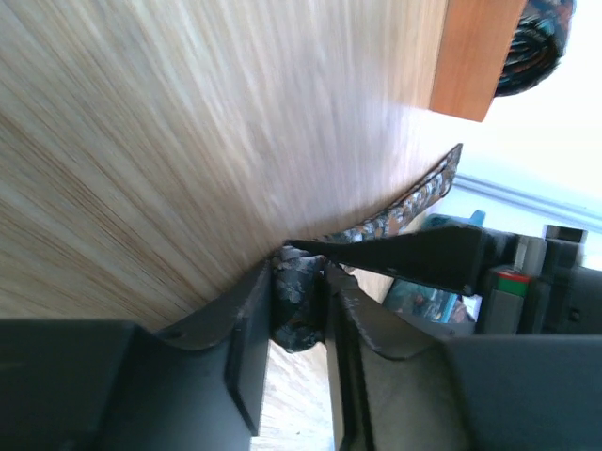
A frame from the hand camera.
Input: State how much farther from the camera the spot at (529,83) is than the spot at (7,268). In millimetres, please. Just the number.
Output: 221
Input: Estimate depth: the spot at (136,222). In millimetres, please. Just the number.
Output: 85
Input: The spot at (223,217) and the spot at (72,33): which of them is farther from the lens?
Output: spot at (223,217)
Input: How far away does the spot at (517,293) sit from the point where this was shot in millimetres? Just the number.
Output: 109
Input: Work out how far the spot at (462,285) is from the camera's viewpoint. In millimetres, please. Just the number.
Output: 117
